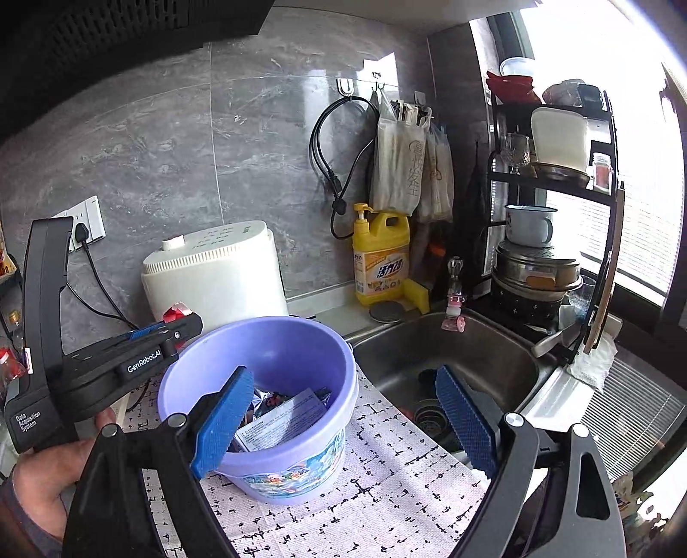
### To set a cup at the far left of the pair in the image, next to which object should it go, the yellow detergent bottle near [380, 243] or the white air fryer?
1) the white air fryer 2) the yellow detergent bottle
1

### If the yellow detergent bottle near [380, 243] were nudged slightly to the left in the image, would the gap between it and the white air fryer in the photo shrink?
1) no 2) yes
2

